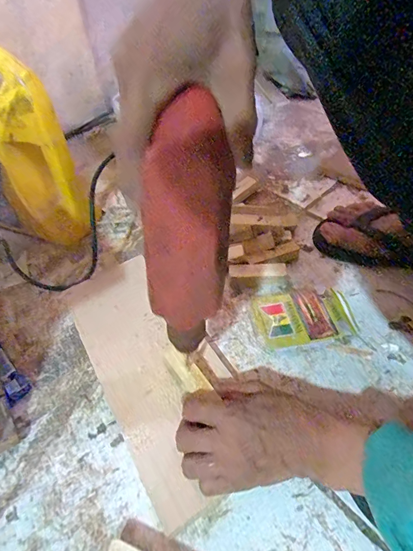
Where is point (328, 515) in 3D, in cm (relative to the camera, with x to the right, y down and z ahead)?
(10.0, 19.3, 33.5)

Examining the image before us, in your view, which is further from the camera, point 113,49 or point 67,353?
point 113,49

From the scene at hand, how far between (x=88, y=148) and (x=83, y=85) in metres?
0.14

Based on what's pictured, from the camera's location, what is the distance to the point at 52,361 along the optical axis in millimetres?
441

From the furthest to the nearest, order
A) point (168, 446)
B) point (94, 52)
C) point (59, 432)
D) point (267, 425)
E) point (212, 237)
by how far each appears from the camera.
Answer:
point (94, 52)
point (59, 432)
point (168, 446)
point (267, 425)
point (212, 237)

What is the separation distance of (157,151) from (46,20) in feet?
2.51

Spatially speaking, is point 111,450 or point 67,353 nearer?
point 111,450

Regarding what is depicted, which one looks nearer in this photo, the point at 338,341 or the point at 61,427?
the point at 61,427

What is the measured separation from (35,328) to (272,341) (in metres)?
0.29

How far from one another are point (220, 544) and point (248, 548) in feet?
0.07

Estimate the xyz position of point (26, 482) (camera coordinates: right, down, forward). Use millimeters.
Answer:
(-168, 188, 363)

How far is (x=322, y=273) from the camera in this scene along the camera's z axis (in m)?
0.51

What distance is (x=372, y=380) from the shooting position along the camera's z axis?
0.41 meters

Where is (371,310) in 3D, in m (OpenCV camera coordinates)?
(0.199, 0.038, 0.463)

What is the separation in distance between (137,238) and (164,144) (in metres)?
0.39

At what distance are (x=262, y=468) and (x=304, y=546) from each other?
69 mm

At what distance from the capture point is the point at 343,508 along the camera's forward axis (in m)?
0.34

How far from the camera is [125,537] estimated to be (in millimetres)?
331

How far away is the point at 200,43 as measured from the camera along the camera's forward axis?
0.18 meters

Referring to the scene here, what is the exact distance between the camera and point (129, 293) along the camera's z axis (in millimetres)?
475

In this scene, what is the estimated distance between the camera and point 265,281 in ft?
1.63

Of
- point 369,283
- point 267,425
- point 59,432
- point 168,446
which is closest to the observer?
point 267,425

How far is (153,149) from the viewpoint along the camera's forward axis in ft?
0.63
